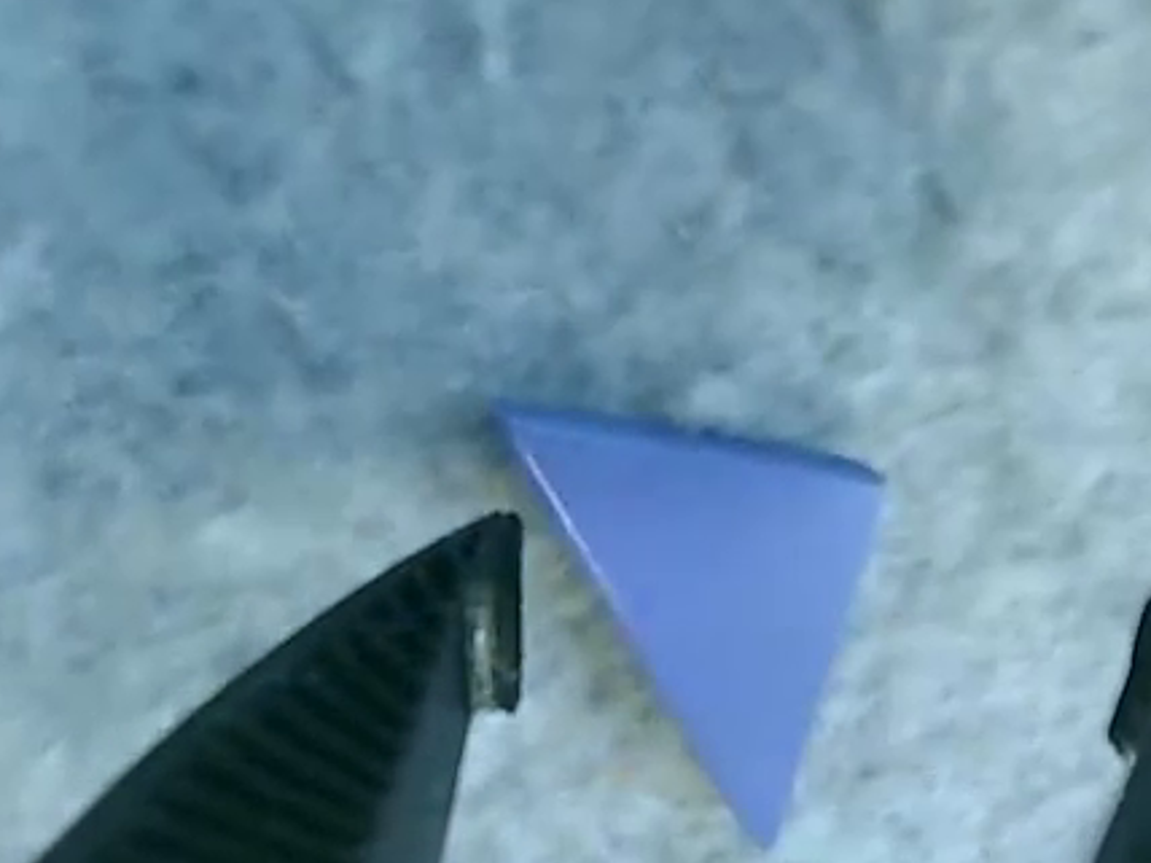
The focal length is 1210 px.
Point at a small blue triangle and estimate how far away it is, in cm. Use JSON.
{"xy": [719, 579], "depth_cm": 13.4}
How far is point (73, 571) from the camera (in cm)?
12.1
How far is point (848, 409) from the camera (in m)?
0.15
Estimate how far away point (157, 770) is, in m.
0.09
